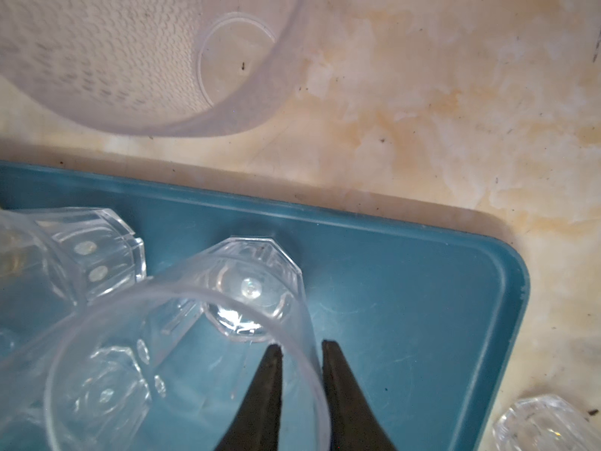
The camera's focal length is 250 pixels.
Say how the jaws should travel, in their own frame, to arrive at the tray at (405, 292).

6.7 centimeters right / 2.3 centimeters down / 6.5 centimeters forward.

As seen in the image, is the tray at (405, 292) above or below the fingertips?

Above.

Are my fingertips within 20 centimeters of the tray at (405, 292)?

Yes.

